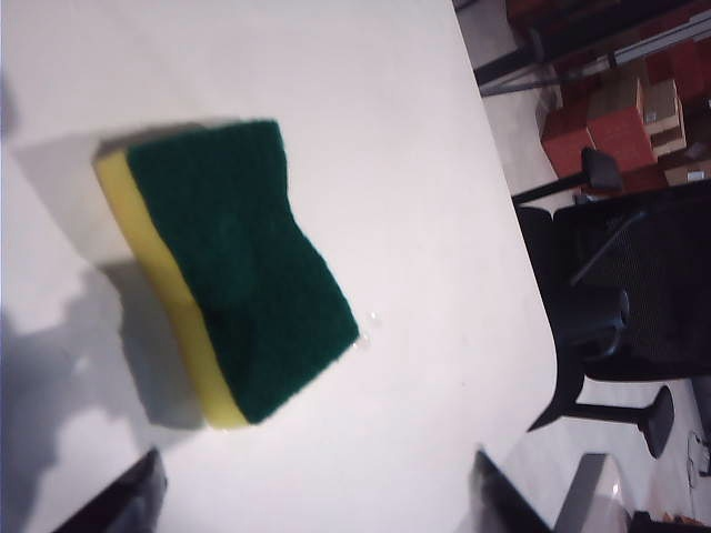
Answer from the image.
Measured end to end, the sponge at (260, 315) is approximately 0.100 m.
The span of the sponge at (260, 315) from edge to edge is 0.061 m.
